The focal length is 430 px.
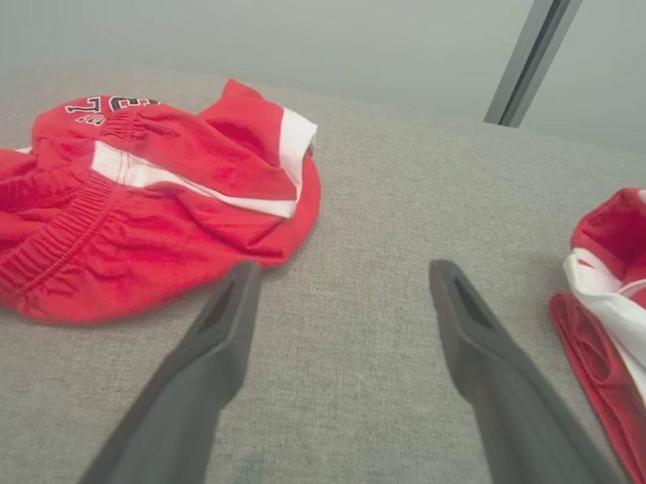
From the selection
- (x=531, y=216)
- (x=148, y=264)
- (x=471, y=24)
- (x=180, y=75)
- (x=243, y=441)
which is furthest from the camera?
(x=471, y=24)

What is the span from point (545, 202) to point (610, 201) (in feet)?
0.322

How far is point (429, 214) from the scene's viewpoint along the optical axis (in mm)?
274

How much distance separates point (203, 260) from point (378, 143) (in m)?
0.196

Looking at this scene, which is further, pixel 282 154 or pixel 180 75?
pixel 180 75

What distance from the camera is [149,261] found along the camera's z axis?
0.193 m

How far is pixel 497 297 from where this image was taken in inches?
8.99

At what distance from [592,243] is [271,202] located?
0.172m

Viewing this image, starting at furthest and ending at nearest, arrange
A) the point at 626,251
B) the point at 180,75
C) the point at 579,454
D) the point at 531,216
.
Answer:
1. the point at 180,75
2. the point at 531,216
3. the point at 626,251
4. the point at 579,454

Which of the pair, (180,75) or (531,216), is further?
(180,75)

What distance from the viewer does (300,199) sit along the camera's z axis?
246 mm

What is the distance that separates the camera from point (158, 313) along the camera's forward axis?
0.646 feet

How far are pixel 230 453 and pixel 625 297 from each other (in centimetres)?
19.3

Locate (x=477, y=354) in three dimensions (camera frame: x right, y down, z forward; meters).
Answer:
(0.027, 0.020, 0.074)

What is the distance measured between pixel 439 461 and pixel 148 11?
703mm

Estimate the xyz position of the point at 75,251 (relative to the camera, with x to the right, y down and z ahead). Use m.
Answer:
(-0.105, 0.004, 0.187)

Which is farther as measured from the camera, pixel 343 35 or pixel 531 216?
pixel 343 35

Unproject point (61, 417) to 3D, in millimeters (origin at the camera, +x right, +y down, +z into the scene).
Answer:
(-98, 66, 164)

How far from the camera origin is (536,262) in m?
0.254

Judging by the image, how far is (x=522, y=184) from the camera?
32.3 centimetres

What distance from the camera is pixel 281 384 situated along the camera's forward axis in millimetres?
182

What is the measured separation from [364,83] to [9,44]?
0.563 meters

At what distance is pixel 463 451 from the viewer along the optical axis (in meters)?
0.171
